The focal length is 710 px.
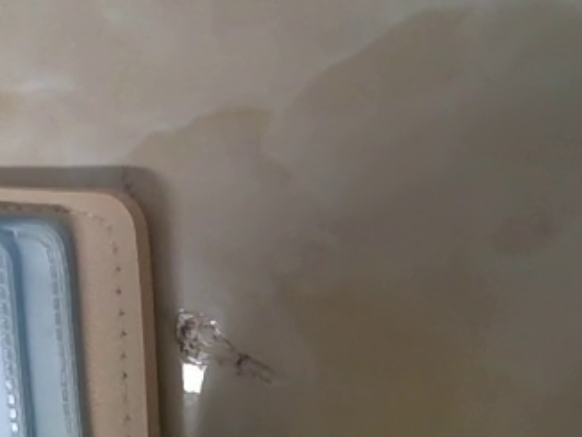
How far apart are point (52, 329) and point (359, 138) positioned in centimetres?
5.0

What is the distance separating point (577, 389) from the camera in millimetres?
77

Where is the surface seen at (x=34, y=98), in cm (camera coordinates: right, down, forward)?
(-3.5, -1.6, 9.3)

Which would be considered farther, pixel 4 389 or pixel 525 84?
pixel 4 389

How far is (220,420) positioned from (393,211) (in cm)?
3.7

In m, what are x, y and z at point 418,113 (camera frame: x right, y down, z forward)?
(0.014, -0.011, 0.077)

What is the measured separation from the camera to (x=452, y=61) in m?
0.075

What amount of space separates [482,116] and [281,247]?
0.089 ft

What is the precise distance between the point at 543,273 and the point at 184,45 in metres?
0.048

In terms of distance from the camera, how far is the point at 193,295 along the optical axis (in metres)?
0.090

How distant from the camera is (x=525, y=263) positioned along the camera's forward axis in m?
0.076

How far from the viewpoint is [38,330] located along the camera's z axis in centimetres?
9.6

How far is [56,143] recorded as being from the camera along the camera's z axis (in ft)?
0.305

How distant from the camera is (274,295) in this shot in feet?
0.284

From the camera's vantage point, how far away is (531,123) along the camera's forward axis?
0.242ft

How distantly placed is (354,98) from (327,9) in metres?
0.010

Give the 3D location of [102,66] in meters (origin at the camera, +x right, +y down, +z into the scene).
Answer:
(-0.024, -0.019, 0.088)

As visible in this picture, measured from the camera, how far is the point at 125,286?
0.090m
